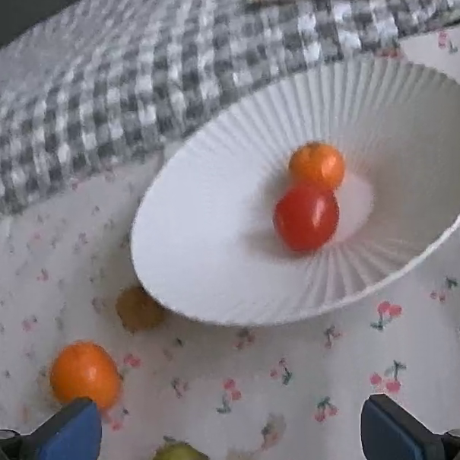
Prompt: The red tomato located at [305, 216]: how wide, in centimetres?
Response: about 3.8 cm

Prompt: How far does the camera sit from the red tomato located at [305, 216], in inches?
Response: about 11.7 in

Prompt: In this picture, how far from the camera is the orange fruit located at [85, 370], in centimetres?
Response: about 29.8 cm

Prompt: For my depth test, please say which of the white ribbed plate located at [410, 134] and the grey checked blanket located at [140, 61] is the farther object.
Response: the grey checked blanket

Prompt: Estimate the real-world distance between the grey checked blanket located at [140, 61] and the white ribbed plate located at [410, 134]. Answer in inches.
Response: about 11.5 in

